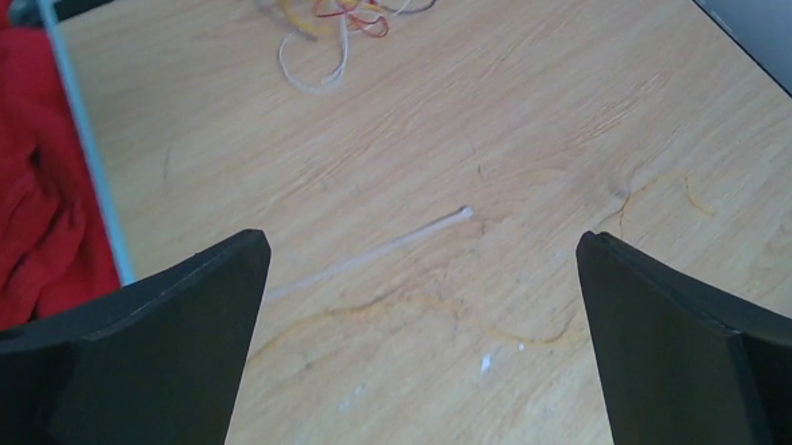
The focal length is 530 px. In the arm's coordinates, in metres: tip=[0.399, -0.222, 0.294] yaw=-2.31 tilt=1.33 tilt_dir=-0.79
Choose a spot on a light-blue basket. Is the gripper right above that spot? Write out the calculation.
Light-blue basket: pixel (31, 10)
Going straight down, the gripper lands at: (323, 368)
Error right in the picture ≈ -0.233 m
Error up in the picture ≈ 0.229 m
Picture right, in the arm's axes = (cos(yaw), sin(yaw)) = (cos(-2.31), sin(-2.31)) = (-0.674, -0.739)
Picture up, in the arm's axes = (-sin(yaw), cos(yaw)) = (0.739, -0.674)
Move = error right × picture right + error up × picture up = -0.233 × (-0.674, -0.739) + 0.229 × (0.739, -0.674) = (0.326, 0.018) m
Target = tip + move = (0.399, -0.222) + (0.326, 0.018) = (0.725, -0.204) m
Distance to move = √(0.326² + 0.018²) = 0.326 m
Lined up (within 0.02 m)? 0.326 ≥ 0.02, so no
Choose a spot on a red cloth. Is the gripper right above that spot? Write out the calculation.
Red cloth: pixel (49, 248)
Going straight down, the gripper lands at: (323, 368)
Error right in the picture ≈ -0.181 m
Error up in the picture ≈ 0.059 m
Picture right, in the arm's axes = (cos(yaw), sin(yaw)) = (cos(-2.31), sin(-2.31)) = (-0.674, -0.739)
Picture up, in the arm's axes = (-sin(yaw), cos(yaw)) = (0.739, -0.674)
Move = error right × picture right + error up × picture up = -0.181 × (-0.674, -0.739) + 0.059 × (0.739, -0.674) = (0.166, 0.094) m
Target = tip + move = (0.399, -0.222) + (0.166, 0.094) = (0.565, -0.128) m
Distance to move = √(0.166² + 0.094²) = 0.191 m
Lined up (within 0.02 m)? 0.191 ≥ 0.02, so no
